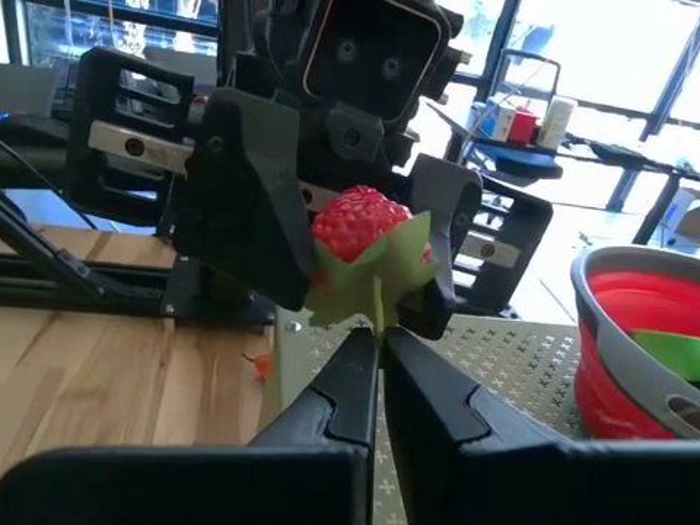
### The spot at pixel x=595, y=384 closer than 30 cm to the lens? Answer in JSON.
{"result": true}

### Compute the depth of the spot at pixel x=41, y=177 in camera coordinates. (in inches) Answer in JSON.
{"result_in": 25.2}

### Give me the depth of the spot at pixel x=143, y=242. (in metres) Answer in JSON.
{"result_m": 0.636}

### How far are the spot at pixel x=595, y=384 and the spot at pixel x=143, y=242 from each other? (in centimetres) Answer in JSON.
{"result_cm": 57.2}

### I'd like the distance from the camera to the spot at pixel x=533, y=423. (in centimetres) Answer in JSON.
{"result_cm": 6.3}

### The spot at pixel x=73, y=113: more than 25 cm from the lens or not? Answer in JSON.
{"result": false}

